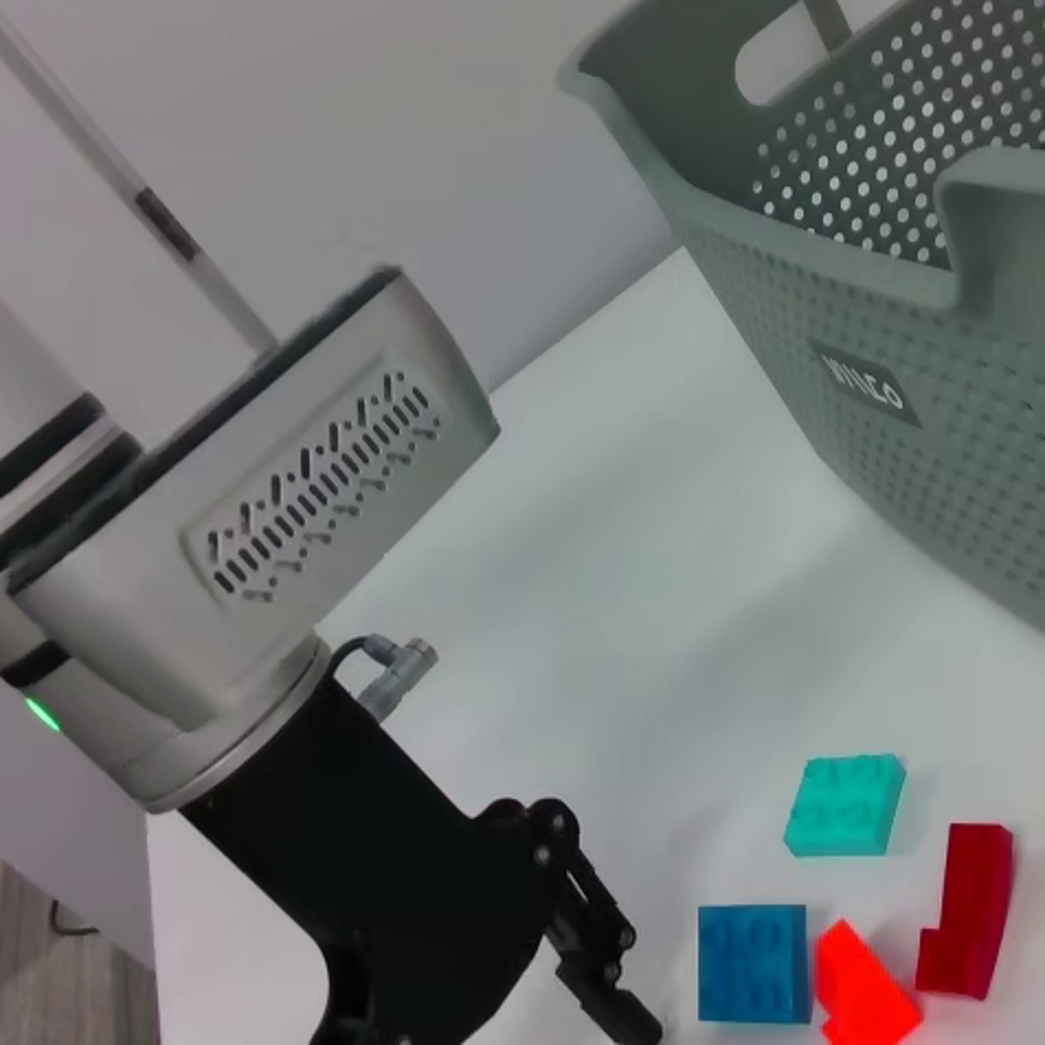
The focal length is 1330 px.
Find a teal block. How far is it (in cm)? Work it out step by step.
Location: (848, 798)
Edges: (793, 805), (896, 805)
Span in pixels = 896 - 793 = 103 px
Real span: about 3.3 cm
Distance = focal length * real span / span in pixels = 1330 * 3.3 / 103 = 42.6 cm
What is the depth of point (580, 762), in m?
0.50
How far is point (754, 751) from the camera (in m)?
0.46
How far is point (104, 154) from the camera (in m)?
0.71
